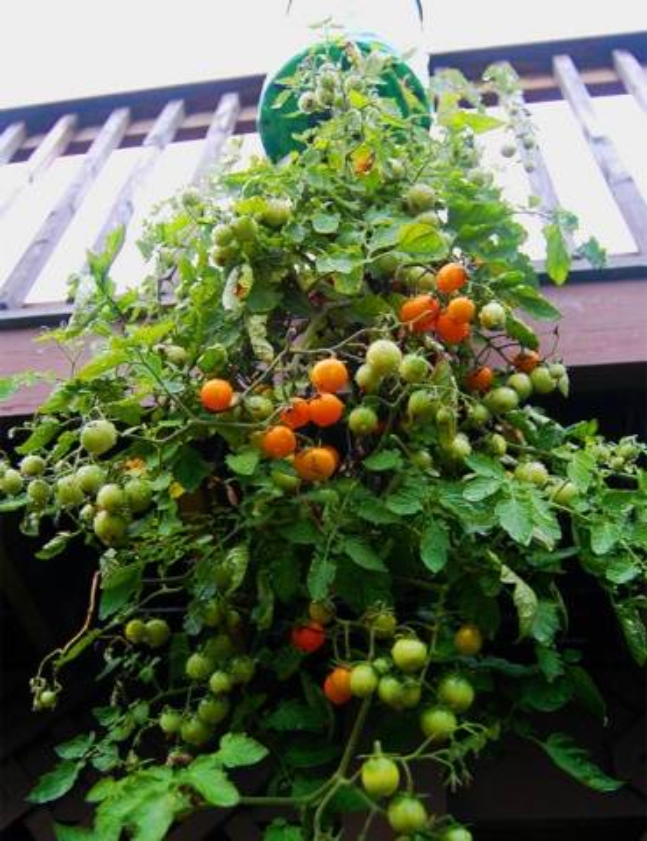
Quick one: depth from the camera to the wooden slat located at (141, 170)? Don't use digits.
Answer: two hundred sixty-five centimetres
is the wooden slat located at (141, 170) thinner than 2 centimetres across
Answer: no
